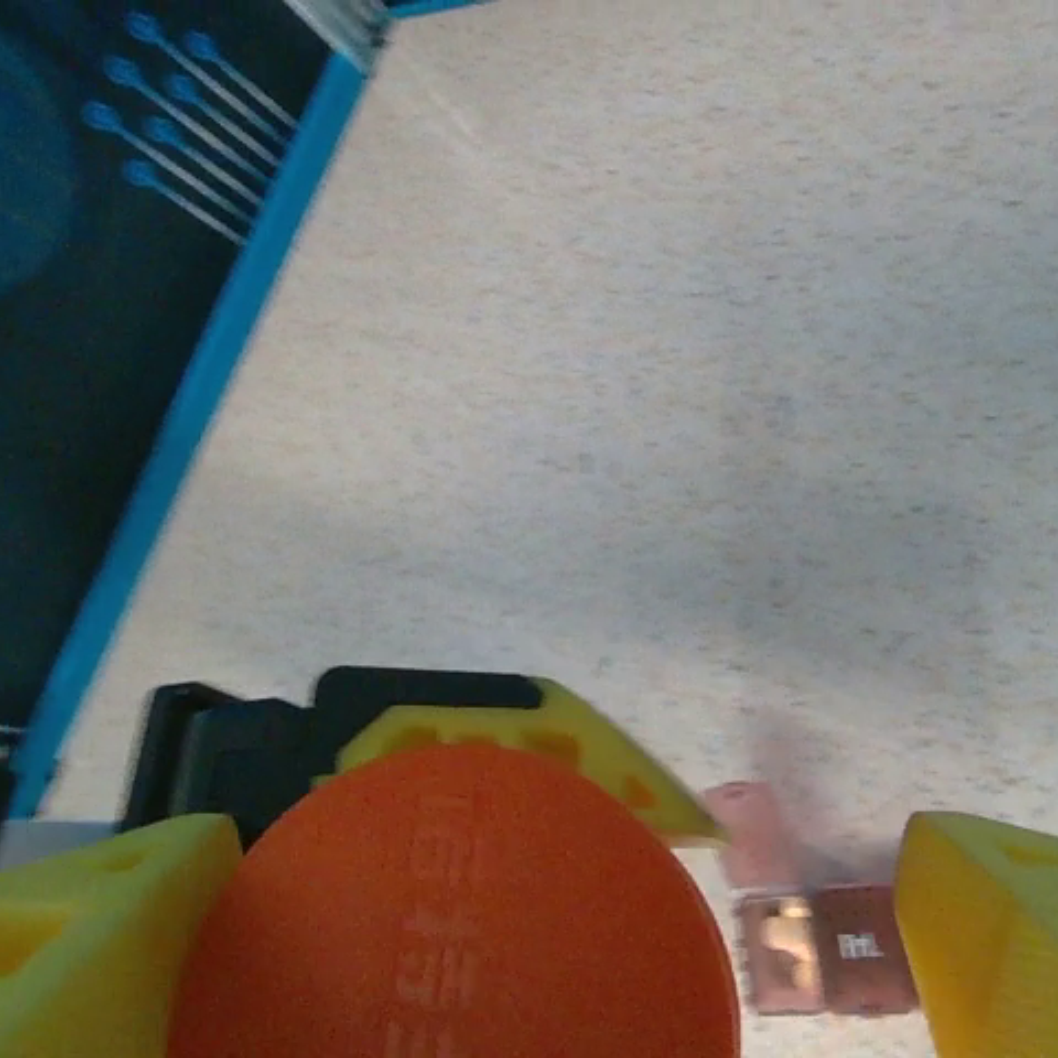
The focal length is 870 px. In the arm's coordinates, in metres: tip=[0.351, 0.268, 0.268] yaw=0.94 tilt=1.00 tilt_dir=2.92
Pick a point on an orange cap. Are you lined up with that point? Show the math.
Orange cap: pixel (457, 915)
Going straight down, the gripper lands at: (571, 858)
Offset right in the image ≈ 0.003 m
Offset up in the image ≈ -0.005 m
Image right, in the arm's axes = (cos(yaw), sin(yaw)) = (cos(0.94), sin(0.94)) = (0.590, 0.808)
Image up, in the arm's axes = (-sin(yaw), cos(yaw)) = (-0.808, 0.590)
Move = offset right × image right + offset up × image up = 0.003 × (0.590, 0.808) + (-0.005) × (-0.808, 0.590) = (0.006, -0.001) m
Goal = tip + move = (0.351, 0.268) + (0.006, -0.001) = (0.357, 0.267) m
Length of the move = √(0.006² + (-0.001)²) = 0.006 m
Lined up (within 0.02 m)? 0.006 < 0.02, so yes
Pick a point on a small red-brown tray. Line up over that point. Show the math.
Small red-brown tray: pixel (814, 948)
Going straight down, the gripper lands at: (571, 858)
Offset right in the image ≈ -0.052 m, after correcting for the viewing angle (in raw pixels, the point is right of the landing spot)
Offset up in the image ≈ -0.014 m
Image right, in the arm's axes = (cos(yaw), sin(yaw)) = (cos(0.94), sin(0.94)) = (0.590, 0.808)
Image up, in the arm's axes = (-sin(yaw), cos(yaw)) = (-0.808, 0.590)
Move = offset right × image right + offset up × image up = -0.052 × (0.590, 0.808) + (-0.014) × (-0.808, 0.590) = (-0.019, -0.050) m
Goal = tip + move = (0.351, 0.268) + (-0.019, -0.050) = (0.332, 0.218) m
Length of the move = √((-0.019)² + (-0.050)²) = 0.053 m
Lined up before moving (within 0.02 m)? 0.053 ≥ 0.02, so no
